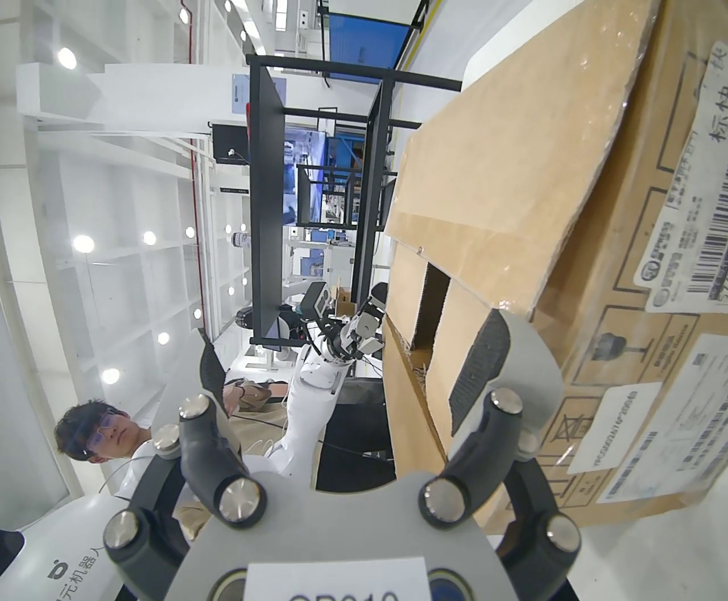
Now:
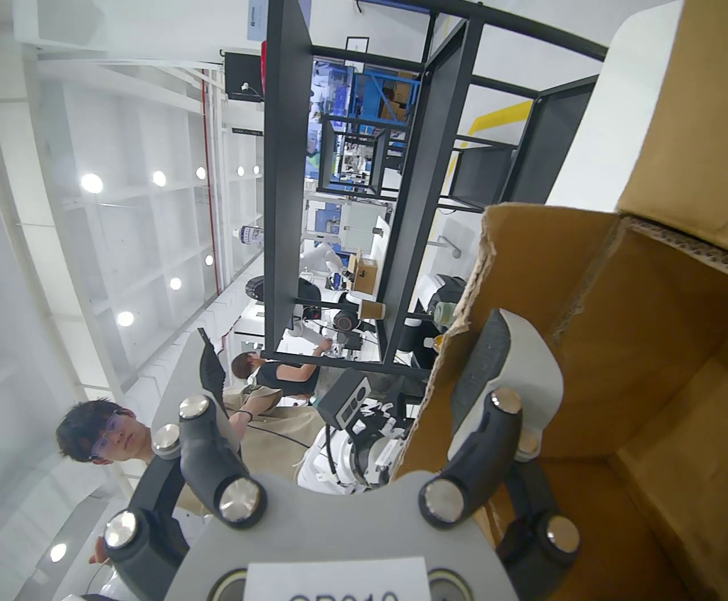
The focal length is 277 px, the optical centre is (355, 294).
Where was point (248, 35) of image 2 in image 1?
[233, 109]
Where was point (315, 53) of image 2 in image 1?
[286, 113]
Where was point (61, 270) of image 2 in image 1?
[50, 328]
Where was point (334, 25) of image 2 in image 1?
[307, 97]
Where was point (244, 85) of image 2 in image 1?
[231, 151]
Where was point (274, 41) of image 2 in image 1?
[255, 103]
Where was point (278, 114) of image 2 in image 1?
[260, 149]
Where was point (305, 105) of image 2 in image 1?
[280, 148]
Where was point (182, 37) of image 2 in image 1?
[174, 113]
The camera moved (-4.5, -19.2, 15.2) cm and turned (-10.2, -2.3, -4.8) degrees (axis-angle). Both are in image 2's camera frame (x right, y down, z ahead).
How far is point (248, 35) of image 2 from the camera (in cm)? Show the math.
Match in image 1: (233, 109)
Lens distortion: too large to triangulate
Depth ~ 249.9 cm
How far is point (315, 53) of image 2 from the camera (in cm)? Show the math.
Match in image 1: (286, 113)
Lens distortion: too large to triangulate
Depth ~ 63.7 cm
